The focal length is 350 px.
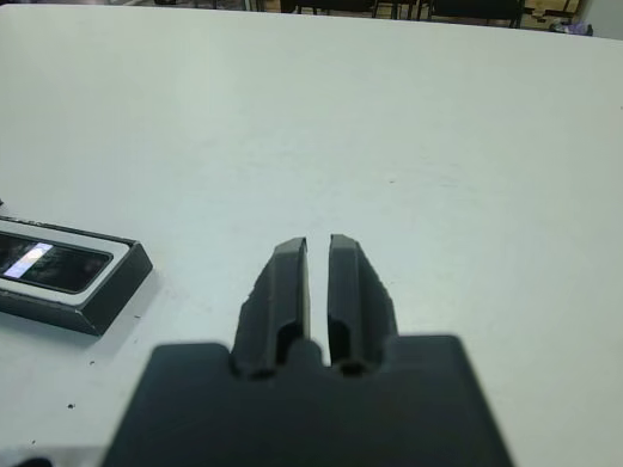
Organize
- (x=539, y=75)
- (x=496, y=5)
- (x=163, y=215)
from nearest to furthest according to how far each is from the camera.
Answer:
(x=163, y=215)
(x=539, y=75)
(x=496, y=5)

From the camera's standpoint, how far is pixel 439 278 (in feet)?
0.65

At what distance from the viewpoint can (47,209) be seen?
253 millimetres

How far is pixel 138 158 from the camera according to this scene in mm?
301

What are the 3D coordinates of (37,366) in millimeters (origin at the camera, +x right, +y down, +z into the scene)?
(-130, 63, 165)

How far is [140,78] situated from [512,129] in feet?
1.34

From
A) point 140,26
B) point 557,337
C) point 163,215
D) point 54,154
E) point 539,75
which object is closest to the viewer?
point 557,337

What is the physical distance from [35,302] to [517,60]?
53.9 centimetres

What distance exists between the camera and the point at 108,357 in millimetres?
168

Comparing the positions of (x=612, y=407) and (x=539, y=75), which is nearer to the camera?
(x=612, y=407)

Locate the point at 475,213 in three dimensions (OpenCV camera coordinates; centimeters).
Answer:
(11.1, -1.4, 24.0)

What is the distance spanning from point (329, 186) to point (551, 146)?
19.7 cm

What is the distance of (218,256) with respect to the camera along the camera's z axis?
215 millimetres

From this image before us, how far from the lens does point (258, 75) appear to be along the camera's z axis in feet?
1.42

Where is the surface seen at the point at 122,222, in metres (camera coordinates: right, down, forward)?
(-0.126, -0.007, 0.241)

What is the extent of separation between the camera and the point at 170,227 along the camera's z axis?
9.30 inches

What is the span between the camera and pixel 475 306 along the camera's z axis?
18.4cm

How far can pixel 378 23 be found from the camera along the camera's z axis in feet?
1.89

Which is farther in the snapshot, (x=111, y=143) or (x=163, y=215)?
(x=111, y=143)

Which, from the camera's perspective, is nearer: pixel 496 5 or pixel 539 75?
pixel 539 75

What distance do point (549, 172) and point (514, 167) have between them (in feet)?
0.08

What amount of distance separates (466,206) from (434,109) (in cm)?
15.2

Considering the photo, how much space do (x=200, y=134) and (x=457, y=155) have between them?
0.736 ft
